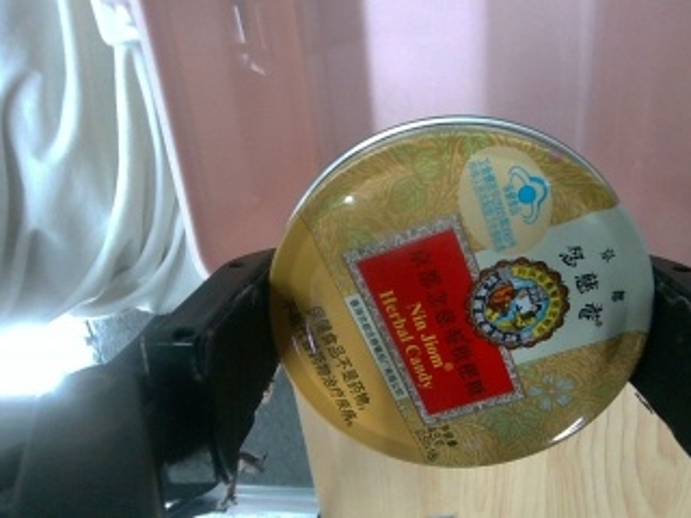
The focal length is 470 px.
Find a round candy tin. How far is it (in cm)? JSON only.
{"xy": [463, 290], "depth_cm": 8.1}
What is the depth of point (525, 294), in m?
0.081
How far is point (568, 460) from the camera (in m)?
0.326
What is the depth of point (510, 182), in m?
0.074
